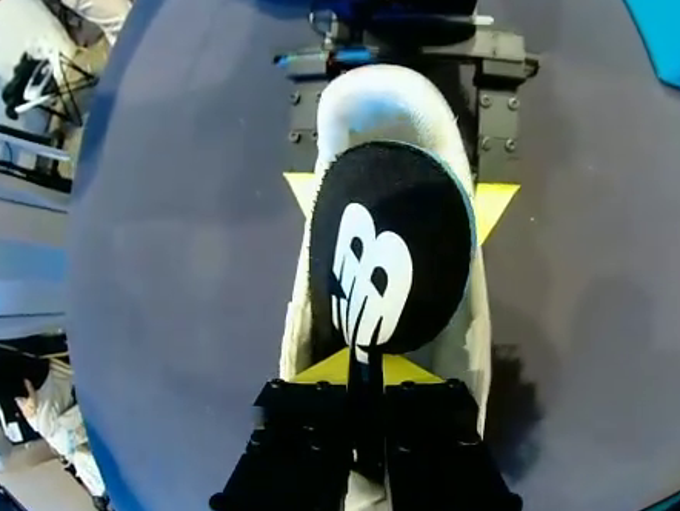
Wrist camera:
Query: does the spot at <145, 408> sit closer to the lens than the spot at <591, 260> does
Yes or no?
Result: no
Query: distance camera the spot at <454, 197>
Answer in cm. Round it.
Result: 9 centimetres
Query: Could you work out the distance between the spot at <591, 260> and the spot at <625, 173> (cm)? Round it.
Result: 7 centimetres
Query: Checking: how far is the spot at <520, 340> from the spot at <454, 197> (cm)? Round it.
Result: 14 centimetres
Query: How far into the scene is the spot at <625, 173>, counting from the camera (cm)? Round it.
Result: 16 centimetres
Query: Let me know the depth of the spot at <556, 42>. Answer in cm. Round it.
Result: 17 centimetres
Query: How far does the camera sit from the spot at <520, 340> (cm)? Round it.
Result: 18 centimetres
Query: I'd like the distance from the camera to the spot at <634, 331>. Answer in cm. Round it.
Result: 15 centimetres
